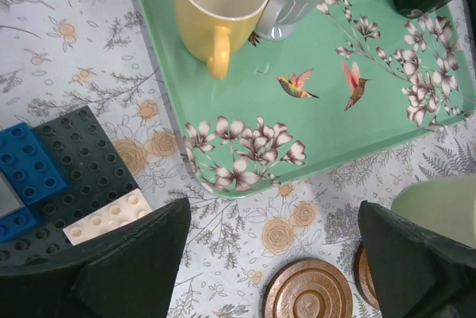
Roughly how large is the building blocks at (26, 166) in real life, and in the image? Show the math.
True size ≈ 6.4 cm
Opposite edges: (5, 129), (45, 198)
Size in pixels = √((45 − 5)² + (198 − 129)²) = 80 px
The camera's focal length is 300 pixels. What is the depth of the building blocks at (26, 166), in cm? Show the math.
Depth = focal length × true size / size in pixels = 300 × 6.4 / 80 = 24.0 cm
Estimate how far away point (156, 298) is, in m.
0.109
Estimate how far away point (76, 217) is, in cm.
27.1
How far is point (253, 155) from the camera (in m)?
0.345
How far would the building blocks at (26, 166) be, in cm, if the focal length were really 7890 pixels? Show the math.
Depth = focal length × true size / size in pixels = 7890 × 6.4 / 80 = 631.2 cm
